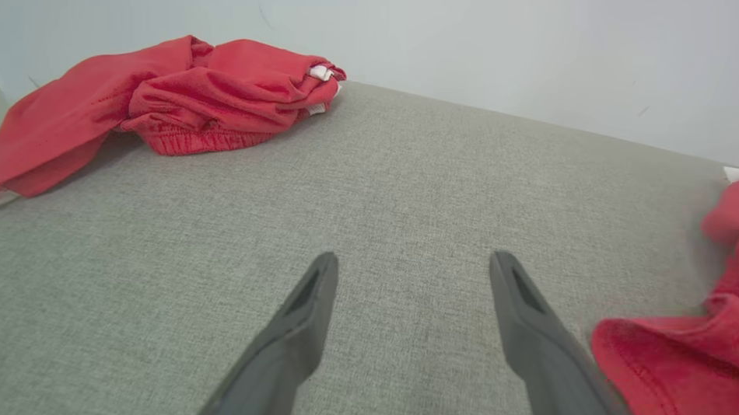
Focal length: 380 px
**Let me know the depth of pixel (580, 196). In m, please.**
0.268 m

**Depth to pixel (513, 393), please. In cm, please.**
15.1 cm

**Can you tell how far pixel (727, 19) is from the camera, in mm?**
466 mm

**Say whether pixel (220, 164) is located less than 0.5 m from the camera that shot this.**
yes

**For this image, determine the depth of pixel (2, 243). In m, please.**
0.208 m

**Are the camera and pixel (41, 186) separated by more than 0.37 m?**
no

